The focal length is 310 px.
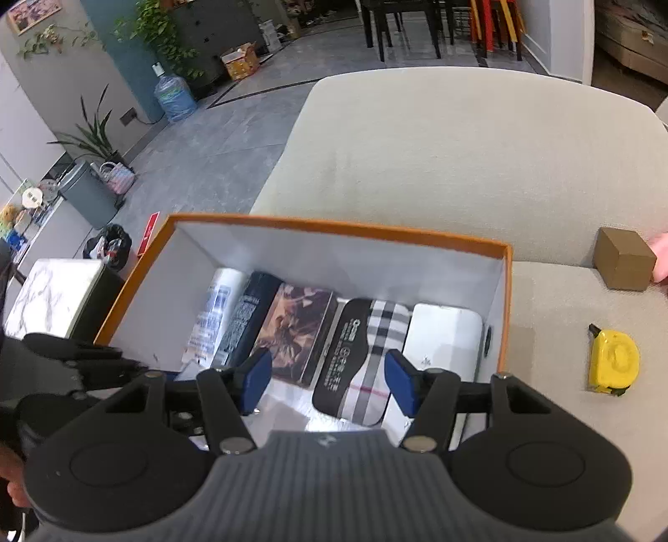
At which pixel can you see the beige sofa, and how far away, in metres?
(459,166), 0.302 metres

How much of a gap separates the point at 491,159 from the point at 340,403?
11.24 inches

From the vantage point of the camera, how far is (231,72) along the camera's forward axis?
2.320 metres

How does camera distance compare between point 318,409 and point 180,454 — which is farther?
point 318,409

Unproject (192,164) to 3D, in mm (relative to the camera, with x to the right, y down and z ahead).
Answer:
(-785, -653, 1507)

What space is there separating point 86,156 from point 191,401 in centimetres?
245.0

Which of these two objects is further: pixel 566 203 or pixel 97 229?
pixel 97 229

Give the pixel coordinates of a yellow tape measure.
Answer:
(613,360)

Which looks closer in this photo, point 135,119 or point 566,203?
point 566,203

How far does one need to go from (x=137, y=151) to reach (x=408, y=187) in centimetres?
262.3

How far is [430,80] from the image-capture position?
0.318 meters

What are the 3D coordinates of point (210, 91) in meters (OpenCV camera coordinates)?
(-1.132, -1.737, 2.291)

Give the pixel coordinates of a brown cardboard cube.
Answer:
(624,258)

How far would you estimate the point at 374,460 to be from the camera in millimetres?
52

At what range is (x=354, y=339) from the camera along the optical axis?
24.4 cm

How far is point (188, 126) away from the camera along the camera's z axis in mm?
1980

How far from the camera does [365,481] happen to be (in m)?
0.047

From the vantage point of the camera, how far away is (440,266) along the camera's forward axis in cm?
19.4

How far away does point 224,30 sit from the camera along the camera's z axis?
7.115 ft

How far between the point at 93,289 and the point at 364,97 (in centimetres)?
56.3
